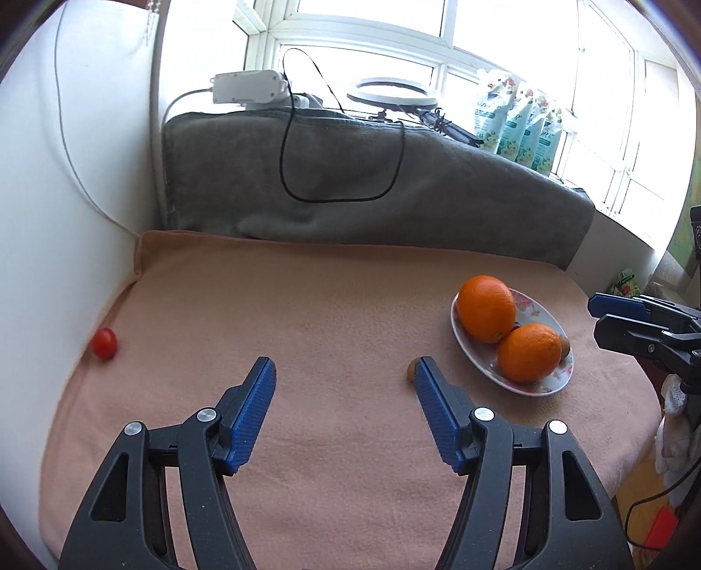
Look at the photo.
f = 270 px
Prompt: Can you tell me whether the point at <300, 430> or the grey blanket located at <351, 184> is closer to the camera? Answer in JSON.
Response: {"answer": "point at <300, 430>"}

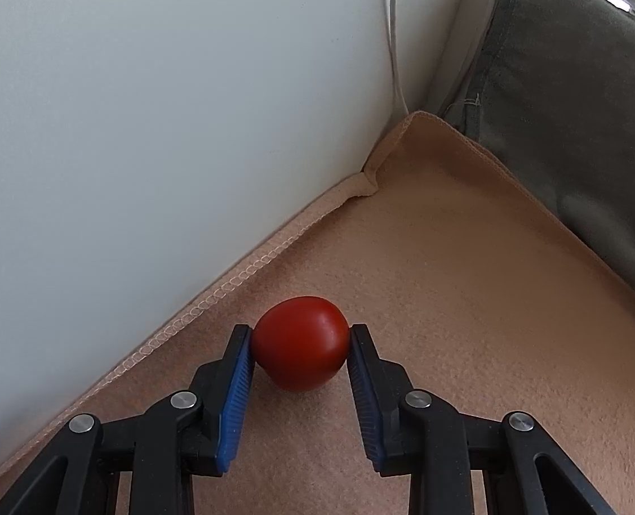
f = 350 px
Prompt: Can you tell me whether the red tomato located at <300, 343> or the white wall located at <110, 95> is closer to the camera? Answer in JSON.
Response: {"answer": "white wall"}

